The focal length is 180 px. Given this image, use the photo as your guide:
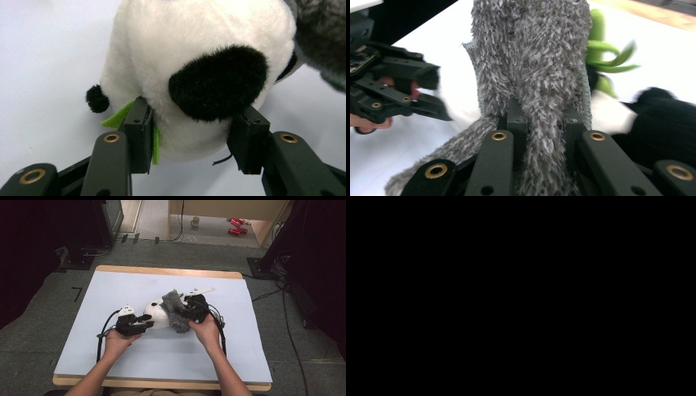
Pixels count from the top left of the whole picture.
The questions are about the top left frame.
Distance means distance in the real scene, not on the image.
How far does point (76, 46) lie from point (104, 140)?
0.181 meters

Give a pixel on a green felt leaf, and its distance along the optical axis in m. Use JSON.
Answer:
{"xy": [118, 118], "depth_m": 0.118}

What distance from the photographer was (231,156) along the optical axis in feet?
0.594

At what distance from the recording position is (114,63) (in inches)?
4.16

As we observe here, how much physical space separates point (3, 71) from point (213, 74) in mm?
194

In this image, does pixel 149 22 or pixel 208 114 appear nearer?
pixel 208 114

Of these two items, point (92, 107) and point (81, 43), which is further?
point (81, 43)

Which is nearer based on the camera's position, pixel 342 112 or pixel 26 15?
pixel 26 15

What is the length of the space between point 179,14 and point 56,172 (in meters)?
0.085

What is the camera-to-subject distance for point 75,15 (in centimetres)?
24.2

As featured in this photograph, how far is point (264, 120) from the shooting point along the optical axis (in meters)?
0.076

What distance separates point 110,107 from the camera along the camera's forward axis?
6.80 inches

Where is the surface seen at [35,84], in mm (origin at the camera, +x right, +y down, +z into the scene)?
(-127, -12, 165)

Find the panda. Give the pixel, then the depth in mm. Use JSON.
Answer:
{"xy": [196, 41], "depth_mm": 89}

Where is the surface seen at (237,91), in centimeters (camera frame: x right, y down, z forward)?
(2.6, -0.3, 7.3)

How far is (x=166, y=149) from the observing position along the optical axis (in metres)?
0.096

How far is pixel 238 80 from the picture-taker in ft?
0.234

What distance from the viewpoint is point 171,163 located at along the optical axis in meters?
0.159

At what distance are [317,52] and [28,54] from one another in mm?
263
